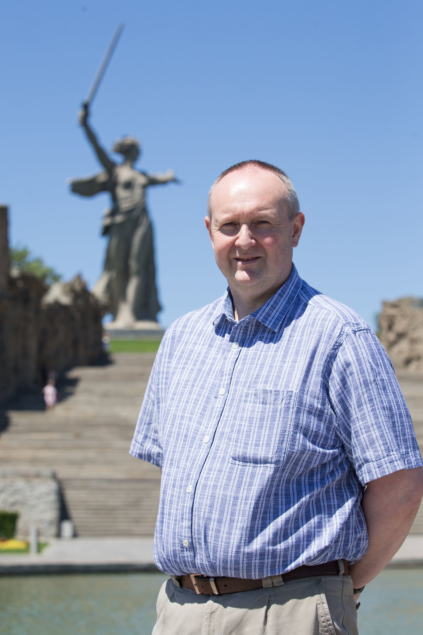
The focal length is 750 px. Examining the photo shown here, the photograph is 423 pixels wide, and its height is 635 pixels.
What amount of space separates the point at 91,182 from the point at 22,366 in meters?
12.0

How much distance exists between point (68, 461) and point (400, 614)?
291 inches

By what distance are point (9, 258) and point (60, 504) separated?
9.19 m

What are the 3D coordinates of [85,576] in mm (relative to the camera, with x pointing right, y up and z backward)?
(-1463, -3010, -8711)

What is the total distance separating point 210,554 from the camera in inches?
81.3

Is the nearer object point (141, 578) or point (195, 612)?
point (195, 612)

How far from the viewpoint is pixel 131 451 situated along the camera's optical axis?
258 cm

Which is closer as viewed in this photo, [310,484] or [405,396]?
[310,484]

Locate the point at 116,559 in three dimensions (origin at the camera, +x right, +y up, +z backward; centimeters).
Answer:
(-114, -291, -898)

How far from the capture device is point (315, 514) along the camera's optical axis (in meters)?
2.04

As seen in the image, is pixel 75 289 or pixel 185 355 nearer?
pixel 185 355

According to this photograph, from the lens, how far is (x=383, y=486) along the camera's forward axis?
2070 millimetres

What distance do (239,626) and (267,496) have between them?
357mm

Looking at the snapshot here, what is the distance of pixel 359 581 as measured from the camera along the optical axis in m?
2.17

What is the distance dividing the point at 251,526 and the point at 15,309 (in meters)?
18.5

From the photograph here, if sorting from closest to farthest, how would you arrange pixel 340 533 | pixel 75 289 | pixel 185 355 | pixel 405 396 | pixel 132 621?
1. pixel 340 533
2. pixel 185 355
3. pixel 132 621
4. pixel 405 396
5. pixel 75 289

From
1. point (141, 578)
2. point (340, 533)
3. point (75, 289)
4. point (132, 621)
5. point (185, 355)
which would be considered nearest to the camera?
point (340, 533)

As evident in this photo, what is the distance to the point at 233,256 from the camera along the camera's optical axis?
2334mm

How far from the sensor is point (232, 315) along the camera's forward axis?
2.43 metres

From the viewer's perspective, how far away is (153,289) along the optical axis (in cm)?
3111

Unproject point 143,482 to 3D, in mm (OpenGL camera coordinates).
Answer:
(-1095, -2633, -11977)

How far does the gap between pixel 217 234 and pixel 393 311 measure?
22386 mm

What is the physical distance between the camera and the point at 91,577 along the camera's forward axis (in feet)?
28.5
